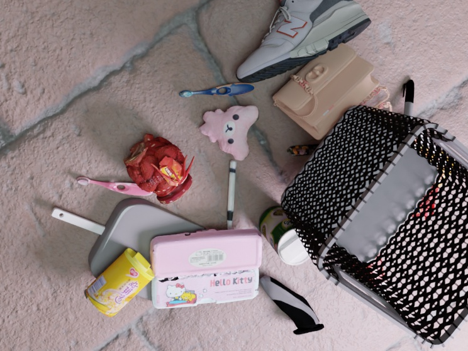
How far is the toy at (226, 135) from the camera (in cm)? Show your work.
Opposite edges: (202, 116), (258, 116)
True span across the view ≈ 9.7 cm
Apparent span = 258 - 202 = 56 px
Focal length ≈ 580 px
Depth = focal length × true span / apparent span = 580 × 9.7 / 56 = 100.5 cm
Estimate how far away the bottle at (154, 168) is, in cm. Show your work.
Opposite edges: (131, 147), (189, 188)
True span across the view ≈ 11.9 cm
Apparent span = √((189 - 131)² + (188 - 147)²) = 71 px
Depth = focal length × true span / apparent span = 580 × 11.9 / 71 = 97.2 cm
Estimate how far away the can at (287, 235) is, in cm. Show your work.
Opposite edges: (266, 209), (301, 264)
True span across the view ≈ 11.6 cm
Apparent span = √((301 - 266)² + (264 - 209)²) = 65 px
Depth = focal length × true span / apparent span = 580 × 11.6 / 65 = 103.5 cm
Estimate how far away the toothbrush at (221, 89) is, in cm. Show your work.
Opposite edges: (179, 94), (254, 87)
True span across the view ≈ 13.2 cm
Apparent span = √((254 - 179)² + (94 - 87)²) = 75 px
Depth = focal length × true span / apparent span = 580 × 13.2 / 75 = 102.1 cm
